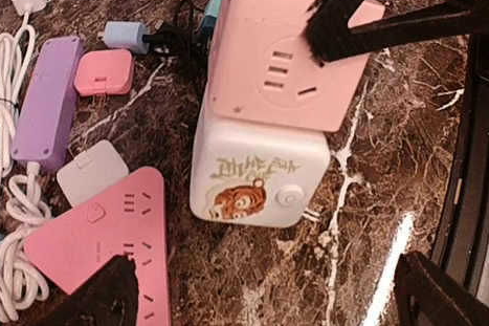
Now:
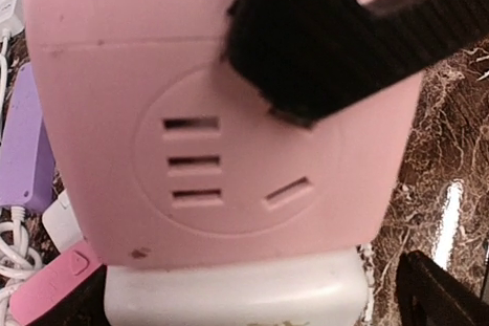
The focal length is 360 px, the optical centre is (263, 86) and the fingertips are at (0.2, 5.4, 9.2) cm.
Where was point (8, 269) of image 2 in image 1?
[23, 214]
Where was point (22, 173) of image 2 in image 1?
[43, 133]
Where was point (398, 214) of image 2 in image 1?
[361, 204]
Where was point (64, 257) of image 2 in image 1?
[79, 208]
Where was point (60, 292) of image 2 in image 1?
[76, 238]
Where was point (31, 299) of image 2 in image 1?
[46, 240]
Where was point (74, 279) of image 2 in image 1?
[91, 226]
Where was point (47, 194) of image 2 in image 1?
[62, 156]
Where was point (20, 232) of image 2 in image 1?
[33, 185]
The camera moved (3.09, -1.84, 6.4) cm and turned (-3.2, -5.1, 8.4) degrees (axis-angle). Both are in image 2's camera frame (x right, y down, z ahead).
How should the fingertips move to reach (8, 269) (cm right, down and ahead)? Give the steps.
Match in image 1: (23, 214)
Lens distortion: too large to triangulate
Depth ≈ 19.6 cm
Right of the camera ≈ -18.9 cm
Down from the camera ≈ 13.6 cm
From the fingertips = (right, down, depth) − fingertips = (-18.9, 13.6, 19.6) − (0.2, 5.4, 9.2) = (-19.1, 8.2, 10.4) cm
If I closed now, would that point be between the fingertips? no
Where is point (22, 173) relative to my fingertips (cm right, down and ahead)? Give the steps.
Match in image 1: (43, 133)
Lens distortion: too large to triangulate
Depth ≈ 25.6 cm
Right of the camera ≈ -20.8 cm
Down from the camera ≈ 7.5 cm
From the fingertips = (right, down, depth) − fingertips = (-20.8, 7.5, 25.6) − (0.2, 5.4, 9.2) = (-21.0, 2.1, 16.4) cm
If I closed now, would that point be between the fingertips? no
